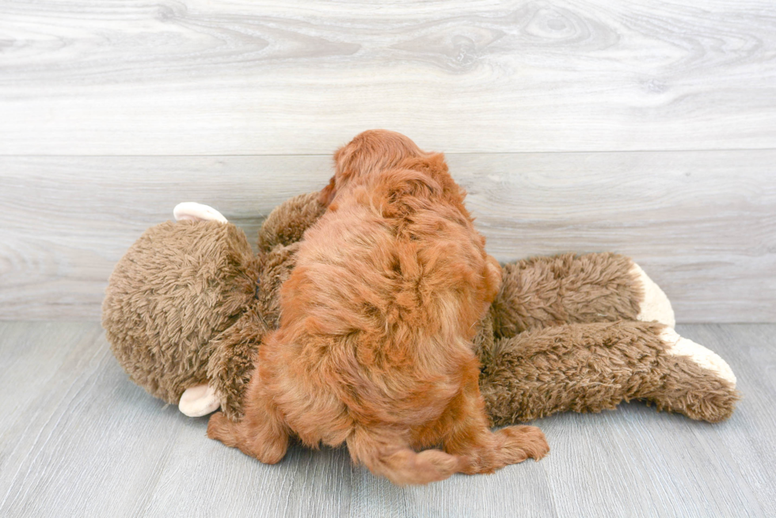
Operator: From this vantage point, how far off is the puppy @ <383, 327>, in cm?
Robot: 52.8 cm.
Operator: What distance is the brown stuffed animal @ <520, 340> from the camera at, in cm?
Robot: 68.0 cm.
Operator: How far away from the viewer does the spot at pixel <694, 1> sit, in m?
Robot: 0.666 m.
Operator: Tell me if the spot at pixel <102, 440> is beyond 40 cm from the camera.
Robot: Yes.
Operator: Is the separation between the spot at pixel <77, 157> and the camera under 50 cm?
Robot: No.
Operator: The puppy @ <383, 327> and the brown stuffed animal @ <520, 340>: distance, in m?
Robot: 0.205 m.
